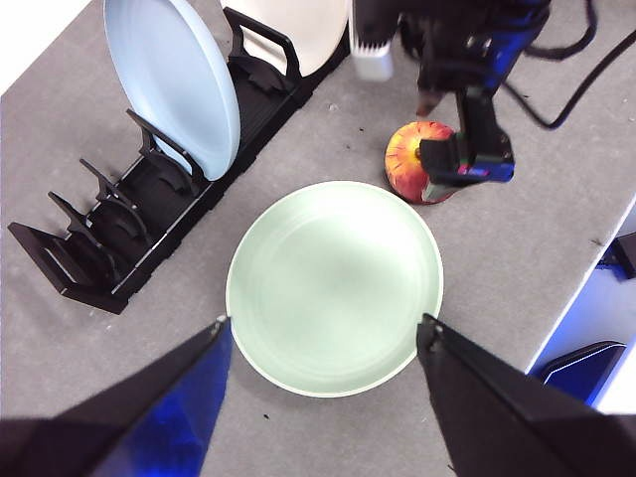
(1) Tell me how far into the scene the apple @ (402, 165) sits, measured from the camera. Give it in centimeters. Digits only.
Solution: 39.6
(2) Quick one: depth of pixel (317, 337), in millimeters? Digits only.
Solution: 413
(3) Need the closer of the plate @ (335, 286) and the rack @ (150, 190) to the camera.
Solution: plate
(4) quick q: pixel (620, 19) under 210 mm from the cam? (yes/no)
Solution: No.
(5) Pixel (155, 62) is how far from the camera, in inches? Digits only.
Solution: 18.8
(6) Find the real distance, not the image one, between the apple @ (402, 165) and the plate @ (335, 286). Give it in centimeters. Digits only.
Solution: 12.9
